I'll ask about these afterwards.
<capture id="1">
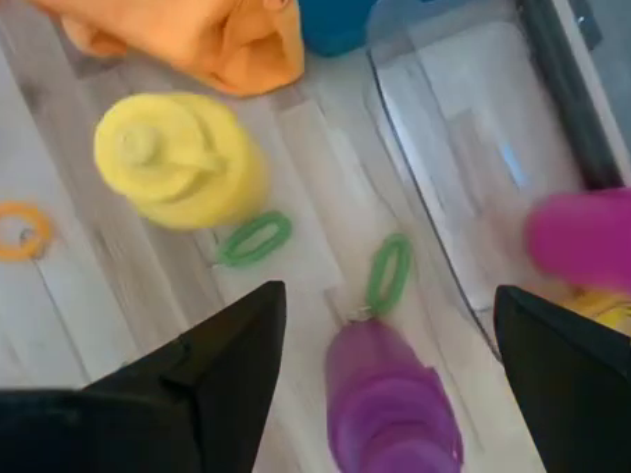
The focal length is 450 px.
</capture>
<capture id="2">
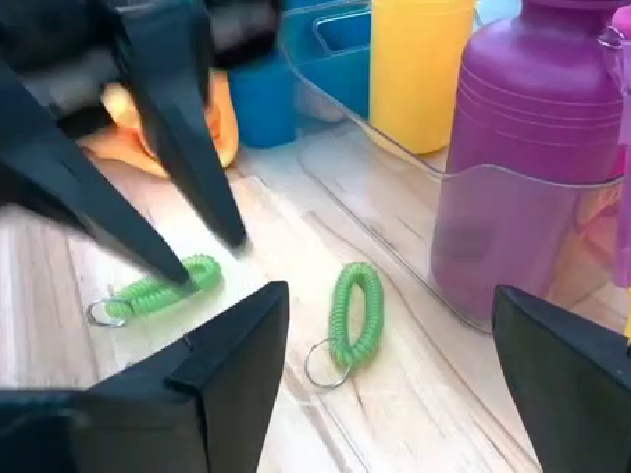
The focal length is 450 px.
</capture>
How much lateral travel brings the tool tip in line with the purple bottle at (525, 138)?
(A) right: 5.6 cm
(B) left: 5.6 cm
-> A
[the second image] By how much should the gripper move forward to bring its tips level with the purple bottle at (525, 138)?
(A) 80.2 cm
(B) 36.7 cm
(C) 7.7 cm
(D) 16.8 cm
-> C
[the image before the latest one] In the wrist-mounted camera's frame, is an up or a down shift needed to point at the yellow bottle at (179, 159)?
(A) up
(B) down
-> A
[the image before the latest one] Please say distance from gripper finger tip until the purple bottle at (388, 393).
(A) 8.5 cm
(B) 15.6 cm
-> B
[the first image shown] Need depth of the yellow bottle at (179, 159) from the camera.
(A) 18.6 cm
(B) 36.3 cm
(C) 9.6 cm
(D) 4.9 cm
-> A
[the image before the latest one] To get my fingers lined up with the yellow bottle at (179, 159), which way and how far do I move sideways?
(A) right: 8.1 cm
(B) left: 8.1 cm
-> B
